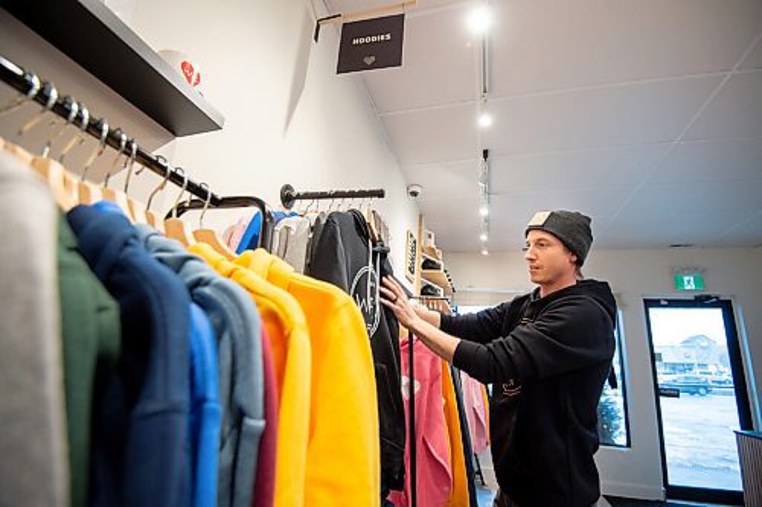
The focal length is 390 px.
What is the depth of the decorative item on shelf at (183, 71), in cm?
79.7
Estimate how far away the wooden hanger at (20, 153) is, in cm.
45.4
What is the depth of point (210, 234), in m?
0.67
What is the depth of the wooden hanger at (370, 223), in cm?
109.1
